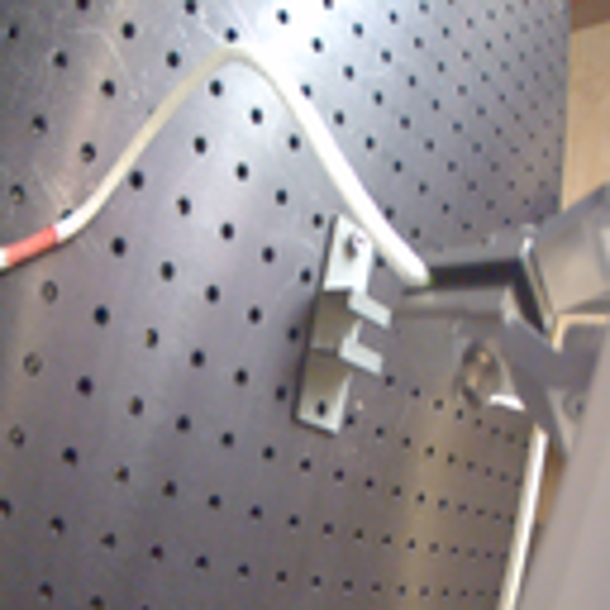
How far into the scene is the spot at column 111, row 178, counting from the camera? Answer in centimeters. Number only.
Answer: 19.3
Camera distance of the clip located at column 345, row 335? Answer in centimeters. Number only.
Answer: 27.1
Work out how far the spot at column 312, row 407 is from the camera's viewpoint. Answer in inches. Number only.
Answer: 10.5
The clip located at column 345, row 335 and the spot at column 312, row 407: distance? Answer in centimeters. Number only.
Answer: 3.4
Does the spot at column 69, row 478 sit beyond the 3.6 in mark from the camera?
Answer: Yes.
